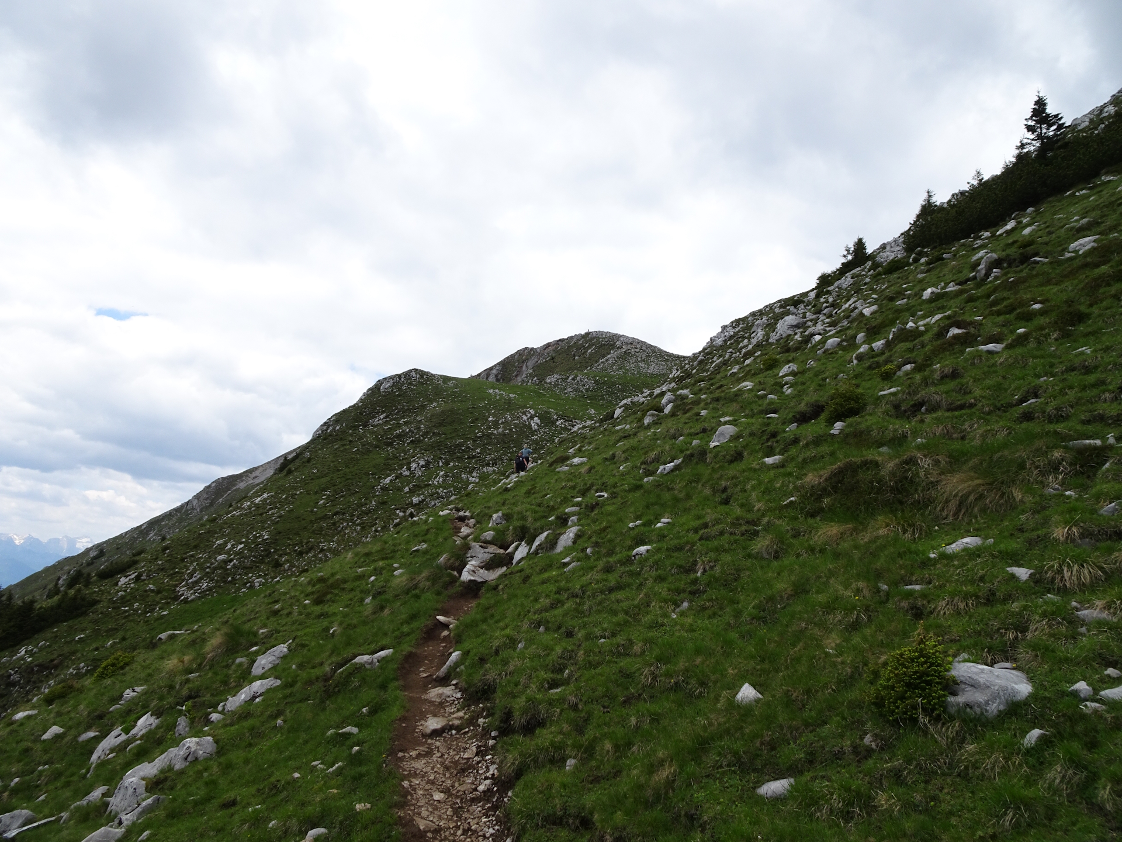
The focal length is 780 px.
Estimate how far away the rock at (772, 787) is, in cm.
400.0
